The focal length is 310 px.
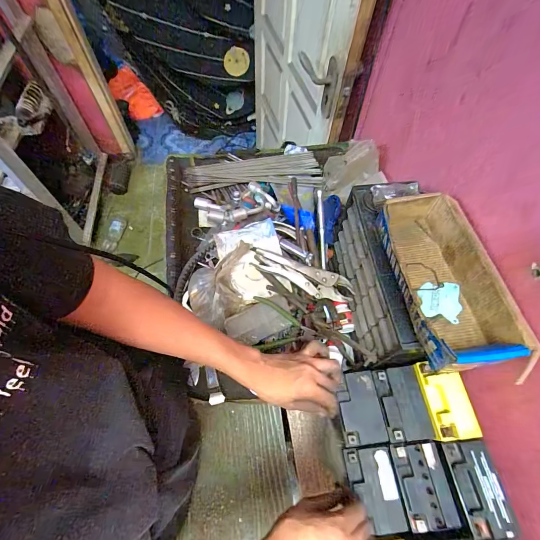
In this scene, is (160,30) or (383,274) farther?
(160,30)

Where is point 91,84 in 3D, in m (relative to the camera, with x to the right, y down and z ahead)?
(-0.848, -0.881, 1.454)

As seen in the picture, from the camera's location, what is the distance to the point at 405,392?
50.0 cm

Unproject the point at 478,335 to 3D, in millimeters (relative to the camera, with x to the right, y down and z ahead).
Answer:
(280, 89, 422)

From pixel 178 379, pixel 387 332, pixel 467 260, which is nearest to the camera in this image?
pixel 467 260

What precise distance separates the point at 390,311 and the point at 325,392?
0.522 feet

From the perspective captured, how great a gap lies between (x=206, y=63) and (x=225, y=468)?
1767mm

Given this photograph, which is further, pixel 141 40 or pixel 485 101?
pixel 141 40

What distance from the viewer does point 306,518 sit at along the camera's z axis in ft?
1.188

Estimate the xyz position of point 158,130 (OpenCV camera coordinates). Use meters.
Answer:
(-0.694, -0.862, 1.901)

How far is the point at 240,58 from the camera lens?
4.883 feet

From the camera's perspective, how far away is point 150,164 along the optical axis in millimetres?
1819

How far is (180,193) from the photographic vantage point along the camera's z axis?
0.786 meters

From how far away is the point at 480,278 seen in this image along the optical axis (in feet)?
1.410

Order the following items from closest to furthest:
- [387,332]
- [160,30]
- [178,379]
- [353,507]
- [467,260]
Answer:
[353,507]
[467,260]
[387,332]
[178,379]
[160,30]

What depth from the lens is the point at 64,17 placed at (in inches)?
47.76

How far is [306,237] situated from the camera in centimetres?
65.7

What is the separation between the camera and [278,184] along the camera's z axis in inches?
30.89

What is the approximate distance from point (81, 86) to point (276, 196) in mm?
1304

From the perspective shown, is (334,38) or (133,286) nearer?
(133,286)

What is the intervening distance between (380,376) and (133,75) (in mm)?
1974

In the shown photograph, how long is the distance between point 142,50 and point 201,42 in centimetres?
30.7

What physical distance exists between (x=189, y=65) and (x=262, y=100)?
1.541 ft
